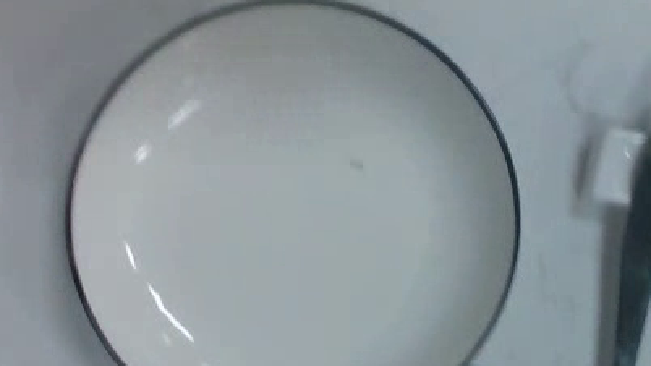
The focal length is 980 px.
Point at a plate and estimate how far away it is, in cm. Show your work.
Location: (289, 224)
Edges: (67, 220), (520, 220)
Apparent size = 520 − 67 = 453 px
True size ≈ 18.3 cm
Distance = focal length × true size ÷ apparent size = 980 × 18.3 ÷ 453 = 39.6 cm
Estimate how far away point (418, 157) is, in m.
0.412
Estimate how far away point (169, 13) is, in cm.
41.3
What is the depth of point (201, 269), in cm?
41.2
